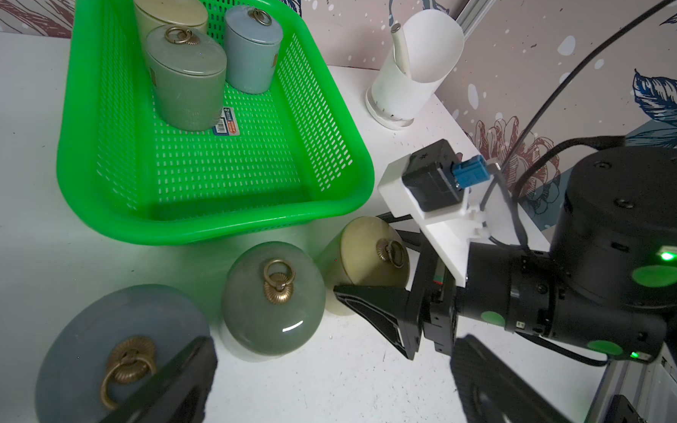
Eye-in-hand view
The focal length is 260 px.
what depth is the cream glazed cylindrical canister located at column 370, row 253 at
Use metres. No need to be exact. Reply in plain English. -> Along the camera's viewing axis, the cream glazed cylindrical canister located at column 370, row 253 is 0.24 metres out.
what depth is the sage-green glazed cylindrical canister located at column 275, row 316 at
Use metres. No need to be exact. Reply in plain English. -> Along the camera's viewing axis, the sage-green glazed cylindrical canister located at column 275, row 316 is 0.18 metres out.
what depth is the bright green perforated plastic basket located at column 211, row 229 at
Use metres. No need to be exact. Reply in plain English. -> Along the camera's viewing axis, the bright green perforated plastic basket located at column 211, row 229 is 0.19 metres out.
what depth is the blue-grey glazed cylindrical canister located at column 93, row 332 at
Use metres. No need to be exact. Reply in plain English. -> Along the camera's viewing axis, the blue-grey glazed cylindrical canister located at column 93, row 332 is 0.14 metres out.
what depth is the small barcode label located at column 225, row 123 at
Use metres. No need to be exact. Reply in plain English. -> Along the camera's viewing axis, the small barcode label located at column 225, row 123 is 0.36 metres out.
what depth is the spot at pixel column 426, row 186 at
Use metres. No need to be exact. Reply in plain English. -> Along the camera's viewing axis, the spot at pixel column 426, row 186 is 0.15 metres out.
